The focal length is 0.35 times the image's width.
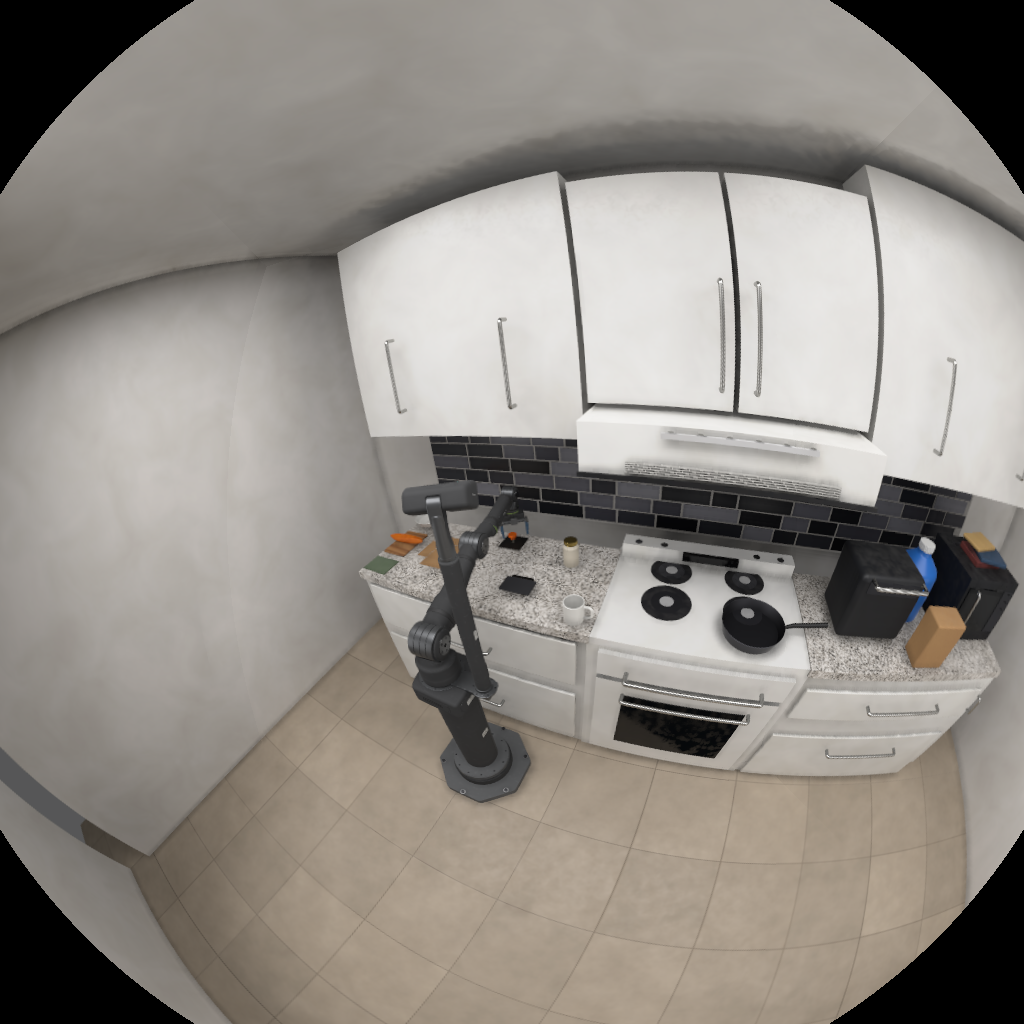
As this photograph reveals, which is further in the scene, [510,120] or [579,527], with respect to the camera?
[579,527]

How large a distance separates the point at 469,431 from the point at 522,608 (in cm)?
77.3

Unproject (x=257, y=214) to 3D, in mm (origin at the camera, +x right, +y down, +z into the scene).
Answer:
(-1047, -1224, 865)

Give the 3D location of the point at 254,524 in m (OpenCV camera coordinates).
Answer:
(-1.446, 0.070, 1.685)

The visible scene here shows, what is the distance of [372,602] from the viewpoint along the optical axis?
2.608m

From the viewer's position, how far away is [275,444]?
68.97 inches

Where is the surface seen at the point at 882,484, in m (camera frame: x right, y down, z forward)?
(1.749, -0.130, 1.070)

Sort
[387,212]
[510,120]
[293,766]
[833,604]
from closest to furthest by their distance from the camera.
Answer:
[510,120]
[833,604]
[387,212]
[293,766]

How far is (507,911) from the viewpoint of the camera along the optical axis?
0.864 metres

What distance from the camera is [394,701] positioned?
199.1cm

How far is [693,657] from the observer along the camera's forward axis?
107.0 centimetres

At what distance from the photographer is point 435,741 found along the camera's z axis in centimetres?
173.1

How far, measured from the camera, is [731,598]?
4.128ft

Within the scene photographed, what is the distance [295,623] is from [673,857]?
8.124 feet

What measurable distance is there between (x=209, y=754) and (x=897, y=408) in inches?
144.11

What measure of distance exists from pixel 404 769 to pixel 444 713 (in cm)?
80.0

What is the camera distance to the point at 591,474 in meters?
1.150

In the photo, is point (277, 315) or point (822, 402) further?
point (277, 315)

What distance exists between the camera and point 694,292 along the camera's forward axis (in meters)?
0.903

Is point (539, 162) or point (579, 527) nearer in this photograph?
point (539, 162)

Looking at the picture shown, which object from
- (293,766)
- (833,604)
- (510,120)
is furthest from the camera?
(293,766)

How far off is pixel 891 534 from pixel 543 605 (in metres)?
1.840

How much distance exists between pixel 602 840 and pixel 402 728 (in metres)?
1.273
